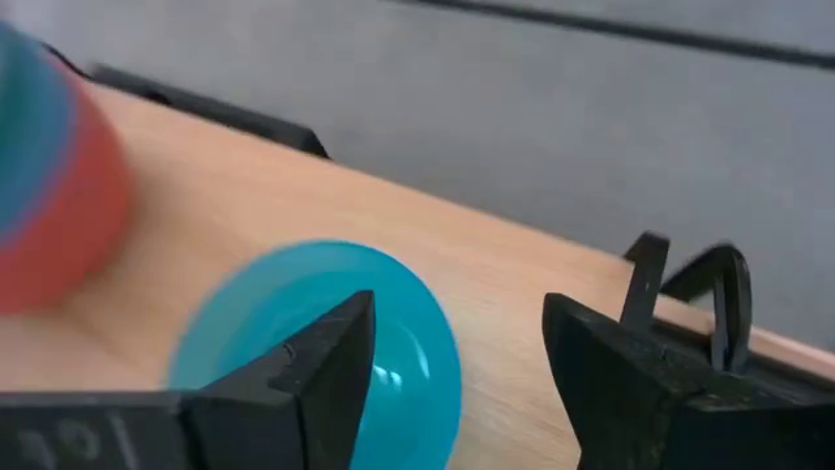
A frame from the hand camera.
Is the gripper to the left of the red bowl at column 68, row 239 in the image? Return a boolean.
False
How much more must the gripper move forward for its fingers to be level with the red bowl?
About 9 cm.
